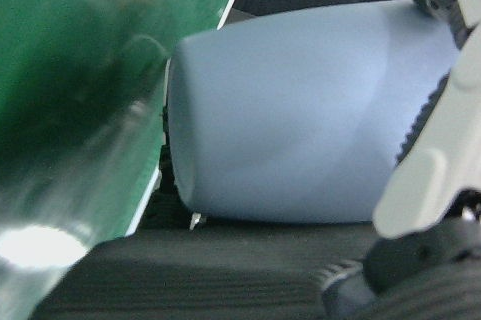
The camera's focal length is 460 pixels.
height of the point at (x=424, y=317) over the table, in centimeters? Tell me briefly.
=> Its height is 9.5 cm.
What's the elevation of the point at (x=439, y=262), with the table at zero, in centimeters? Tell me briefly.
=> Its height is 9.8 cm.
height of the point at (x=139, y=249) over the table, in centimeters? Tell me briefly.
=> It's 5.2 cm up.
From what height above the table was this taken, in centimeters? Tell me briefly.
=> It's 7.2 cm up.
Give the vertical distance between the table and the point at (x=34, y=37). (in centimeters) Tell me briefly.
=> Its height is 0.0 cm.
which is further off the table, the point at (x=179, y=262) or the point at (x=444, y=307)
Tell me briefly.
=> It's the point at (x=444, y=307).
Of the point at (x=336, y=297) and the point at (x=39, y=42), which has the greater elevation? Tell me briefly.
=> It's the point at (x=336, y=297).
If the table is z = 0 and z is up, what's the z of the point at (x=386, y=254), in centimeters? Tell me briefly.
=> It's 9.3 cm up.
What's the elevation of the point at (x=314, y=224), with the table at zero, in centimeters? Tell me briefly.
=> Its height is 8.3 cm.
